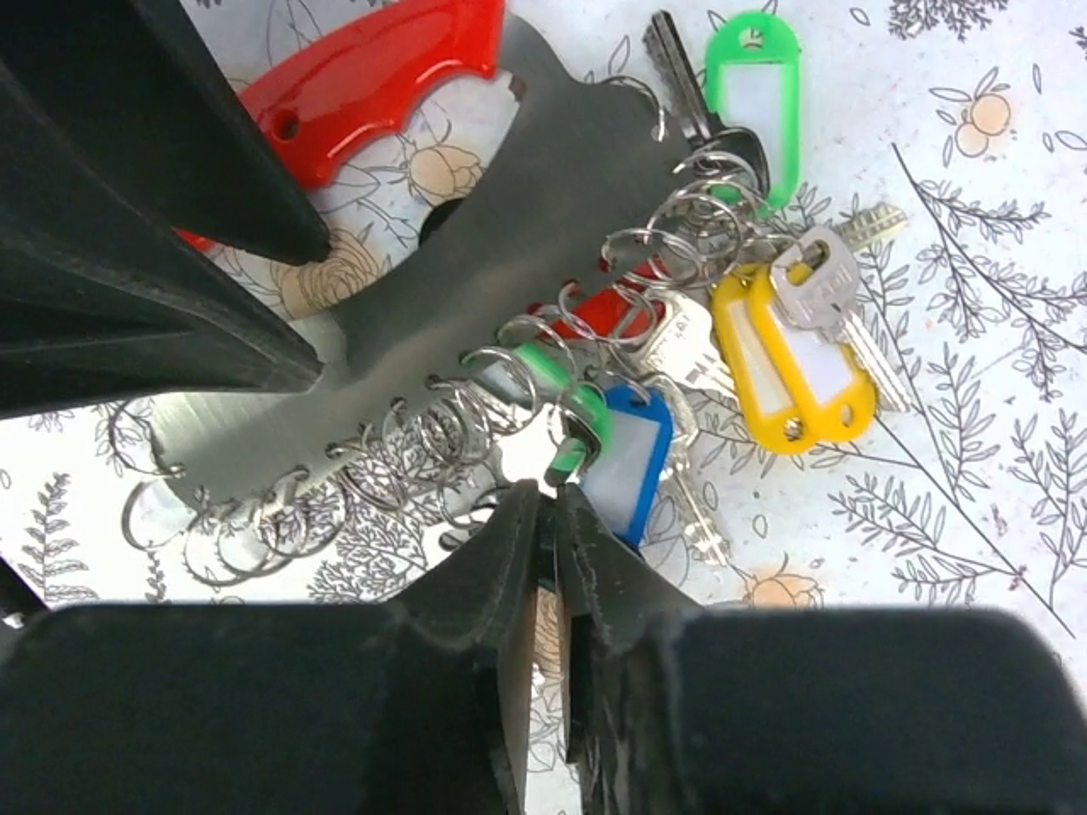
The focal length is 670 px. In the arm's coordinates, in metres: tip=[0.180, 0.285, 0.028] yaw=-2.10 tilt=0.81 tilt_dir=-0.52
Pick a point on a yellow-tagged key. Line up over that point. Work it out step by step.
Yellow-tagged key: at (778, 428)
Where the gripper would land: (548, 482)
Error right in the image ≈ 0.057 m
Error up in the image ≈ 0.014 m
Image right, in the arm's axes = (cos(yaw), sin(yaw)) = (cos(-2.10), sin(-2.10)) = (-0.505, -0.863)
Image up, in the arm's axes = (-sin(yaw), cos(yaw)) = (0.863, -0.505)
Move = error right × image right + error up × image up = 0.057 × (-0.505, -0.863) + 0.014 × (0.863, -0.505) = (-0.017, -0.056) m
New position = tip + move = (0.180, 0.285) + (-0.017, -0.056) = (0.163, 0.229) m
Length of the move = √((-0.017)² + (-0.056)²) = 0.059 m
Lined up before the move (within 0.02 m)? 0.059 ≥ 0.02, so no
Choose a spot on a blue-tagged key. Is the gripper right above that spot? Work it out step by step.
Blue-tagged key: at (620, 483)
Where the gripper would land: (548, 482)
Error right in the image ≈ 0.018 m
Error up in the image ≈ 0.000 m
Image right, in the arm's axes = (cos(yaw), sin(yaw)) = (cos(-2.10), sin(-2.10)) = (-0.505, -0.863)
Image up, in the arm's axes = (-sin(yaw), cos(yaw)) = (0.863, -0.505)
Move = error right × image right + error up × image up = 0.018 × (-0.505, -0.863) + 0.000 × (0.863, -0.505) = (-0.009, -0.016) m
New position = tip + move = (0.180, 0.285) + (-0.009, -0.016) = (0.171, 0.269) m
Length of the move = √((-0.009)² + (-0.016)²) = 0.018 m
Lined up (within 0.02 m)? 0.018 < 0.02, so yes
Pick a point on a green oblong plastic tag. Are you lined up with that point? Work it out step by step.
Green oblong plastic tag: at (734, 46)
Where the gripper would land: (548, 482)
Error right in the image ≈ 0.045 m
Error up in the image ≈ 0.107 m
Image right, in the arm's axes = (cos(yaw), sin(yaw)) = (cos(-2.10), sin(-2.10)) = (-0.505, -0.863)
Image up, in the arm's axes = (-sin(yaw), cos(yaw)) = (0.863, -0.505)
Move = error right × image right + error up × image up = 0.045 × (-0.505, -0.863) + 0.107 × (0.863, -0.505) = (0.070, -0.093) m
New position = tip + move = (0.180, 0.285) + (0.070, -0.093) = (0.250, 0.192) m
Length of the move = √(0.070² + (-0.093)²) = 0.116 m
Lined up (within 0.02 m)? 0.116 ≥ 0.02, so no
